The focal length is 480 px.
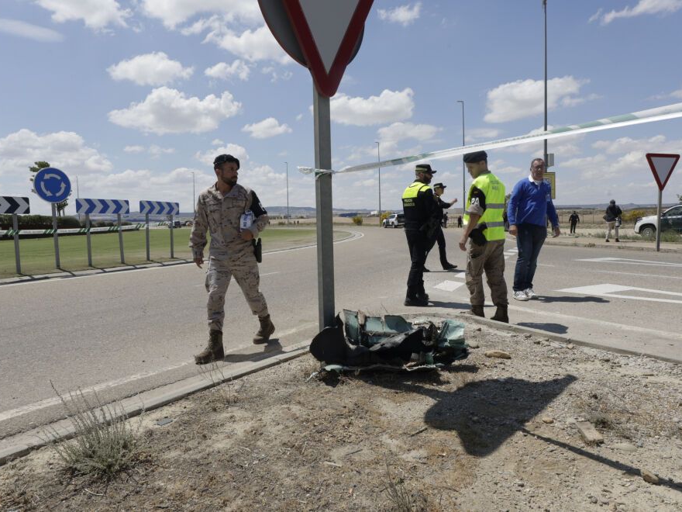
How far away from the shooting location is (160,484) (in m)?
2.07

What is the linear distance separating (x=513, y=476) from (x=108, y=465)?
178 cm

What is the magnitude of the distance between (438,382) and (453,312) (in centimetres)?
294

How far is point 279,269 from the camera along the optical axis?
449 inches

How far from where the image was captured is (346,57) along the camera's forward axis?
3.04m

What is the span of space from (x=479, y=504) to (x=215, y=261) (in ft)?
10.9

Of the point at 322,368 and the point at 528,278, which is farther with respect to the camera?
the point at 528,278

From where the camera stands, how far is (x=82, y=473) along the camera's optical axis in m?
2.18

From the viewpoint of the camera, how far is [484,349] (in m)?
3.70

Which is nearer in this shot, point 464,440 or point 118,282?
point 464,440

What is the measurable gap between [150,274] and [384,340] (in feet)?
29.3

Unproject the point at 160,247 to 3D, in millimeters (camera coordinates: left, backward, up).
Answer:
(7728, -20789, 383)

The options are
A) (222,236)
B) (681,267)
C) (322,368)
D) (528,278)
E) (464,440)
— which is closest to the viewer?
(464,440)

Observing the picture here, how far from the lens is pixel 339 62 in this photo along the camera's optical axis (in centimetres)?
303

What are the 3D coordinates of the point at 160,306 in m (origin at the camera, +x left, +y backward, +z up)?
(2.63, -7.07, -0.74)

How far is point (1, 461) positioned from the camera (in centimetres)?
237

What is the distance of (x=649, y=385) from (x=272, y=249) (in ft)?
51.7

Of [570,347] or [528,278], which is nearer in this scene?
[570,347]

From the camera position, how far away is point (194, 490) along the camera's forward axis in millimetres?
2019

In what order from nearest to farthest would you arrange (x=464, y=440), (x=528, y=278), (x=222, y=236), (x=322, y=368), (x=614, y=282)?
1. (x=464, y=440)
2. (x=322, y=368)
3. (x=222, y=236)
4. (x=528, y=278)
5. (x=614, y=282)

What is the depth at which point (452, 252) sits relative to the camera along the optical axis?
15.3m

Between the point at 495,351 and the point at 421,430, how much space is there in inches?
53.5

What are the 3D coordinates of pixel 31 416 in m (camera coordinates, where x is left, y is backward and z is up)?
(2.06, -3.24, -1.07)
